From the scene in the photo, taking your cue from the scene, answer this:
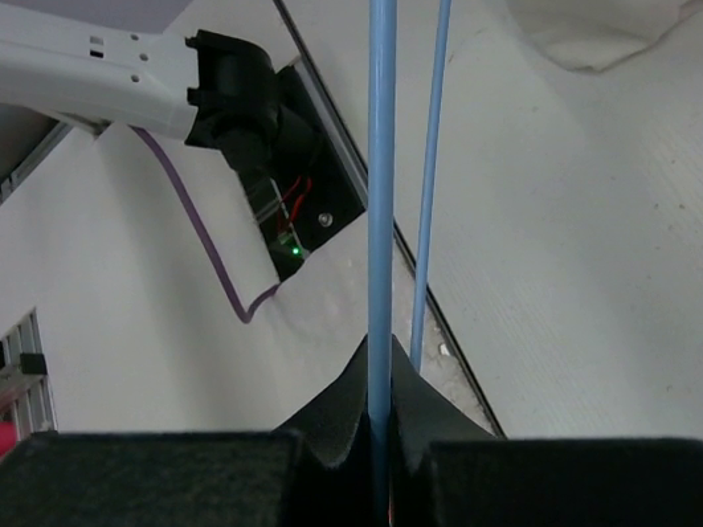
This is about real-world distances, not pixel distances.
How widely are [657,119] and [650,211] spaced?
0.221ft

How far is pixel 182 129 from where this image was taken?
1.297 ft

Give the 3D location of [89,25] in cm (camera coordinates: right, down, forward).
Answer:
(-17.0, -15.4, 34.8)

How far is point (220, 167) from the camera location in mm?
593

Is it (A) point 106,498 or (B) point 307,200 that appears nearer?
(A) point 106,498

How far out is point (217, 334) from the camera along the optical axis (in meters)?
0.547

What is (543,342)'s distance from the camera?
1.222 ft

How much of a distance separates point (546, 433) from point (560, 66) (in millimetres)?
282

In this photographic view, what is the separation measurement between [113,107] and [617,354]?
385mm

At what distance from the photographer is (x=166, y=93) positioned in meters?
0.368

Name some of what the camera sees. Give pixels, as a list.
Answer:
- hanger (383, 142)

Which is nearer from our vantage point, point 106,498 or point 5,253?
point 106,498

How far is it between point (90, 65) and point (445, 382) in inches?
12.98

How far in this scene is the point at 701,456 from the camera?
3.2 cm

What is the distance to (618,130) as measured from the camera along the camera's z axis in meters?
0.370

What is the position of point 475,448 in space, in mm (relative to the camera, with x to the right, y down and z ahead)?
(8, 12, 33)

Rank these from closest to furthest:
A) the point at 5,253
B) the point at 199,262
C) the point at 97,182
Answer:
the point at 199,262, the point at 97,182, the point at 5,253

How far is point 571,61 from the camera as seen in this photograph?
0.398 m
